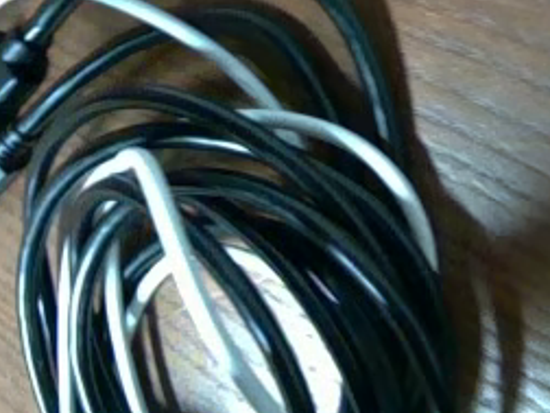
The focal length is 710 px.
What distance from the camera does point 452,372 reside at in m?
0.108

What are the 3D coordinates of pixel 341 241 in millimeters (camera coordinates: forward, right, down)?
(106, 10, 5)

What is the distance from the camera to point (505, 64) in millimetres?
104

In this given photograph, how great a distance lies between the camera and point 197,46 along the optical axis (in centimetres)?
12.7

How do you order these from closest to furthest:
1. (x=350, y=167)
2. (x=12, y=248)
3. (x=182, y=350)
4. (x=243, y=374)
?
(x=243, y=374) → (x=350, y=167) → (x=182, y=350) → (x=12, y=248)

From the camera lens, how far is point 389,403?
105 millimetres

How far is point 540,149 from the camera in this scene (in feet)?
0.337

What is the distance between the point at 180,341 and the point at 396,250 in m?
0.057

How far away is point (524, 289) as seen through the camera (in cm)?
10.6

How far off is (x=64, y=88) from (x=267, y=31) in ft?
0.154

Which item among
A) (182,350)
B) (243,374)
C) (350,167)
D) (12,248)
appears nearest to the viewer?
(243,374)

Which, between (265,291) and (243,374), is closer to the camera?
(243,374)

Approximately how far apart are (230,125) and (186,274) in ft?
0.096

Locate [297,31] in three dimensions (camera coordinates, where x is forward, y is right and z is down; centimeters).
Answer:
(12.3, 0.4, -3.0)

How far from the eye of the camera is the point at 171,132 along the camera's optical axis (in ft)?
0.405

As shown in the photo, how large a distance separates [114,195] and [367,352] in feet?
0.171

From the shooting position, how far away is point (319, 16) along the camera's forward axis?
0.121m

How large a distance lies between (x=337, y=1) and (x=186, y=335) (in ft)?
0.236

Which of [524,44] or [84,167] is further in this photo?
[84,167]

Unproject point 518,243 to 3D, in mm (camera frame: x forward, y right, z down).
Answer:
(106, 38, 6)

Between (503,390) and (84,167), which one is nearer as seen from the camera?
(503,390)

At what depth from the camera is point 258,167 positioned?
0.126m
